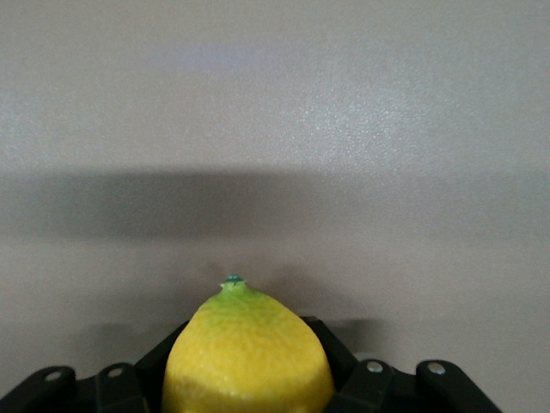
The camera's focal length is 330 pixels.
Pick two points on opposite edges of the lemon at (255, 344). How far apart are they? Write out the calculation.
True size ≈ 5.1 cm
Edge pixels: (174, 344), (320, 344)
Apparent size = 320 - 174 = 146 px
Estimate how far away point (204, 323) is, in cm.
11.3
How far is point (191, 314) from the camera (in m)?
0.149
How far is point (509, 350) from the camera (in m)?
0.152
